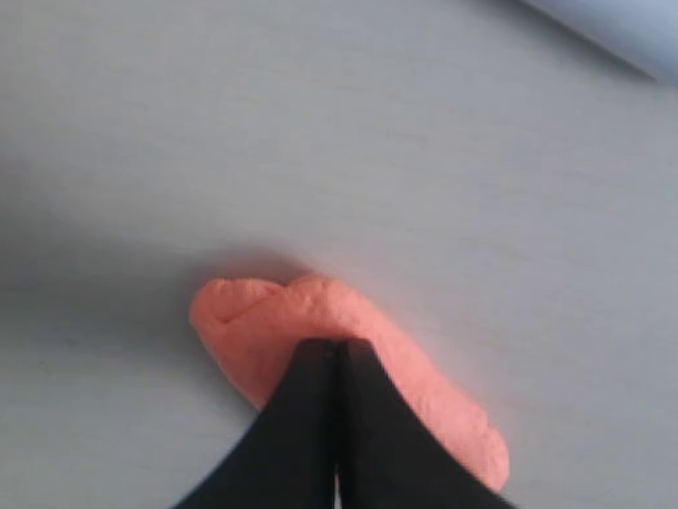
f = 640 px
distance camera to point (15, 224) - 5.1 inches
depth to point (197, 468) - 5.7 inches
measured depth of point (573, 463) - 5.5 inches
